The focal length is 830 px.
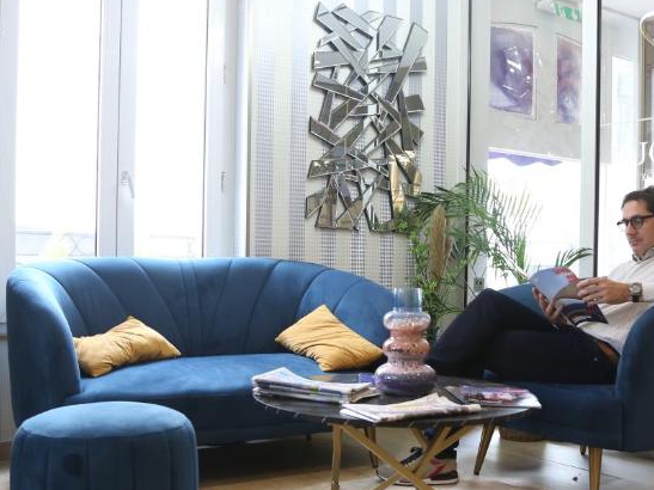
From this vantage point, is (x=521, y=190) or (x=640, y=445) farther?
(x=521, y=190)

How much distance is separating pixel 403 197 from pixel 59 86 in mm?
1987

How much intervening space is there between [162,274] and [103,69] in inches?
42.1

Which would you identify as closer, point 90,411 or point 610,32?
point 90,411

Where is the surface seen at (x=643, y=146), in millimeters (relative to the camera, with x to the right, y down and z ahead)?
(1553, -483, 4002)

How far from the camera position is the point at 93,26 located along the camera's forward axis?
13.8ft

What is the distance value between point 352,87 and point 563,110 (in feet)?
3.91

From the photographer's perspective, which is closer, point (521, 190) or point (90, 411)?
point (90, 411)

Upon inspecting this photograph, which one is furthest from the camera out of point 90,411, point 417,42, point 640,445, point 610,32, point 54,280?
point 417,42

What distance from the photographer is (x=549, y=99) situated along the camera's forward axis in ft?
15.3

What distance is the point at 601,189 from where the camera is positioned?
4.26m

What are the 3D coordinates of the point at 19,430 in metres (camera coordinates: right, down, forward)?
(-0.82, 0.50, 2.24)

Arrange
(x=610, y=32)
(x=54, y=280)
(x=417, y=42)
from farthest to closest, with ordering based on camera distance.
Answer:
(x=417, y=42) > (x=610, y=32) > (x=54, y=280)

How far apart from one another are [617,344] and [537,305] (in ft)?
1.80

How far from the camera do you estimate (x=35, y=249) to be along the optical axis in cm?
402

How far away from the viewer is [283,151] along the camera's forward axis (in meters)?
4.51

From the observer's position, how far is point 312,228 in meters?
4.61

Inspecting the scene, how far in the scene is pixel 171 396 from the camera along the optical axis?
10.1 feet

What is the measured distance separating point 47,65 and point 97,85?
25cm

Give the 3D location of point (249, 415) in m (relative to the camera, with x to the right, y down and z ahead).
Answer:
(-0.30, 0.67, 3.23)

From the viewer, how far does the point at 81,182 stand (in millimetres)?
4137

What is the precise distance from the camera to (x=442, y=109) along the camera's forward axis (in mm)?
5127

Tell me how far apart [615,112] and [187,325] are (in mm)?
2394
